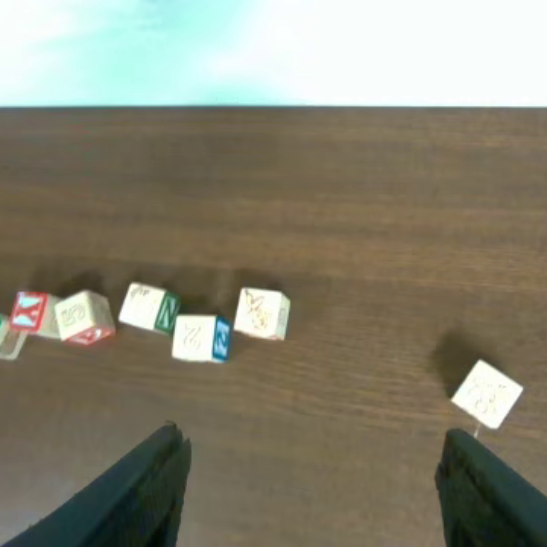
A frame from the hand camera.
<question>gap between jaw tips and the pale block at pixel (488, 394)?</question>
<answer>about 23.5 cm</answer>
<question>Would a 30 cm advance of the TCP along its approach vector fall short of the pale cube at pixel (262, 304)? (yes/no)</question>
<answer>no</answer>
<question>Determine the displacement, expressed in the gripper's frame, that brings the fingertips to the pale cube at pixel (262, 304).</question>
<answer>left by 3.5 cm, down by 9.3 cm, forward by 23.3 cm</answer>
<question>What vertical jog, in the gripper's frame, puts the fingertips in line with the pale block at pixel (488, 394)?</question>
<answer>down by 12.1 cm</answer>
